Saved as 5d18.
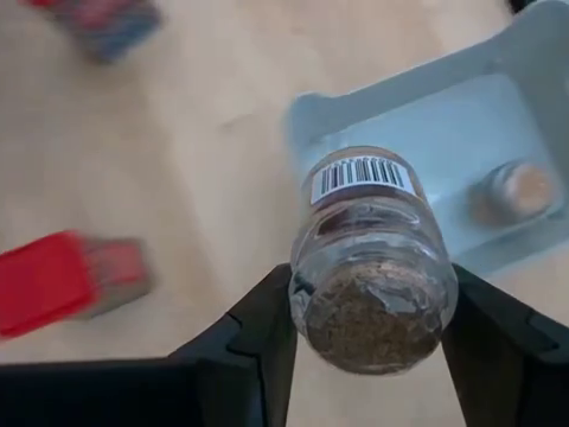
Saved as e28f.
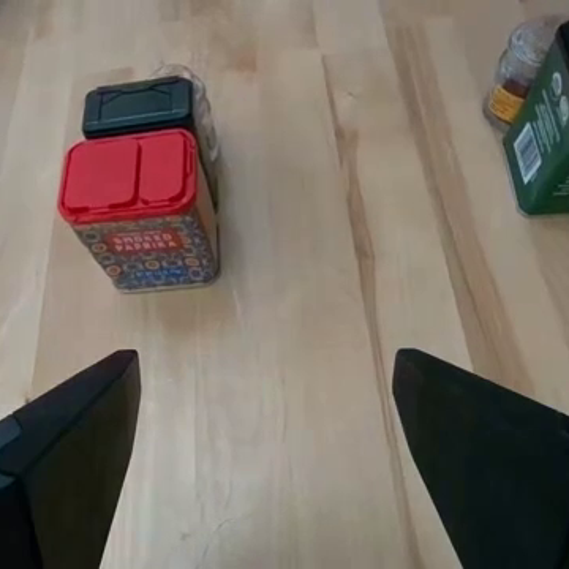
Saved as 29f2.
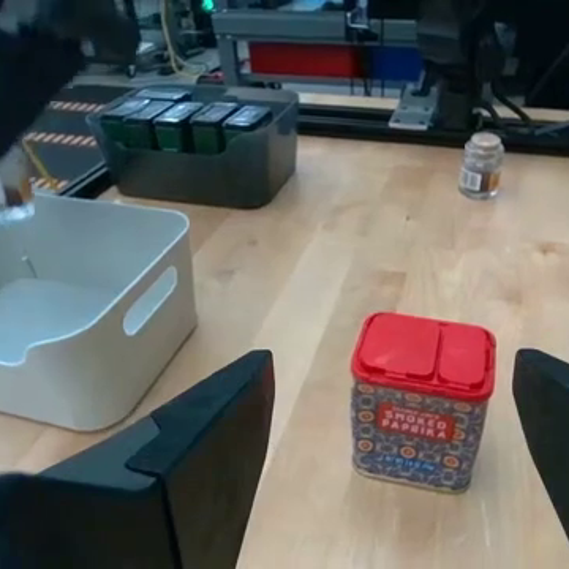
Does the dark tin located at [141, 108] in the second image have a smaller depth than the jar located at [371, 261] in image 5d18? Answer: No.
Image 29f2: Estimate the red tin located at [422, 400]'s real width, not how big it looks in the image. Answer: 6.3 cm.
